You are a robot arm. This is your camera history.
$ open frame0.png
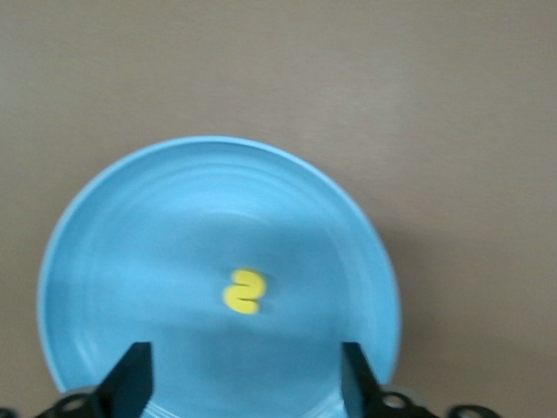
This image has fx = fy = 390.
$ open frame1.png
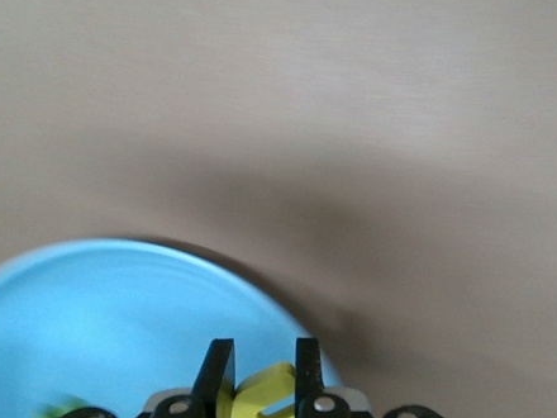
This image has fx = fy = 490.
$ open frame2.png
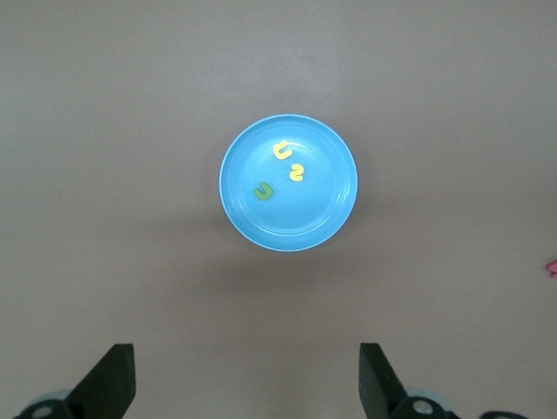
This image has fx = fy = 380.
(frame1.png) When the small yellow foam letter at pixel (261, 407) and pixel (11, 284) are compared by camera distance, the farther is pixel (11, 284).
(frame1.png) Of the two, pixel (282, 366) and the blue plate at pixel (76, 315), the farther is the blue plate at pixel (76, 315).
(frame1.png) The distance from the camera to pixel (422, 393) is 9 inches.
